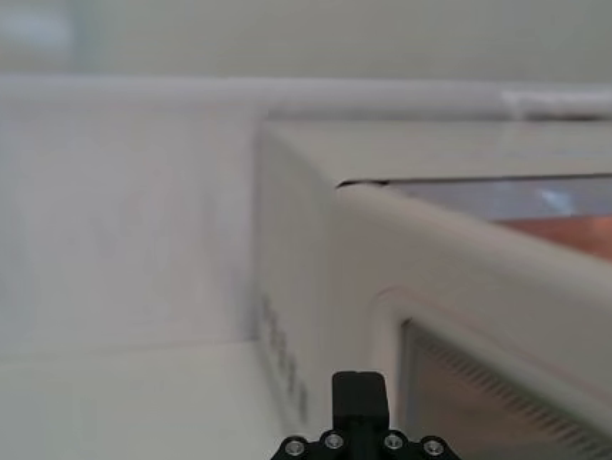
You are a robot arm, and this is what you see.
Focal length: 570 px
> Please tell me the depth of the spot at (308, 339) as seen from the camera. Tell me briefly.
Estimated at 0.403 m.
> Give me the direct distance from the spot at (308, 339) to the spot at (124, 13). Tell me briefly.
Looks like 0.415 m.
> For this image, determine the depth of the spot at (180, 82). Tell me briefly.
I'd say 0.549 m.
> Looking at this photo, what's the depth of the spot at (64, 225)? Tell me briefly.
The spot at (64, 225) sits about 0.571 m away.
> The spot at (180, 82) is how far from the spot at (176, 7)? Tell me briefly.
About 0.118 m, straight-line.
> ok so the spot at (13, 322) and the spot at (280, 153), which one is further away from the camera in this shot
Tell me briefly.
It's the spot at (13, 322).
